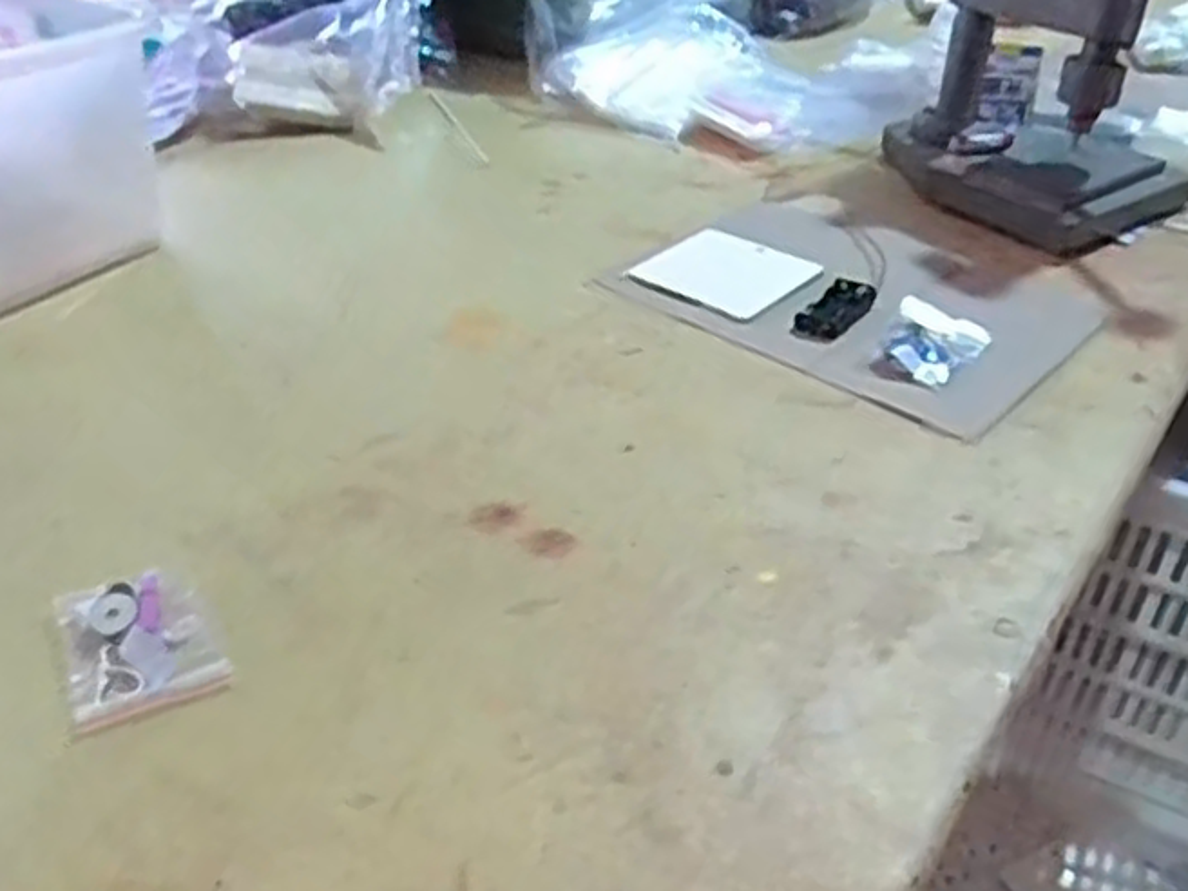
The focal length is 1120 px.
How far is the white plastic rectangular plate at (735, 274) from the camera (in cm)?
75.6
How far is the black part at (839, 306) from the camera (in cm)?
71.0
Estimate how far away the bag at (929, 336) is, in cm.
67.5
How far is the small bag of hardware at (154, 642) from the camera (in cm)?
46.4
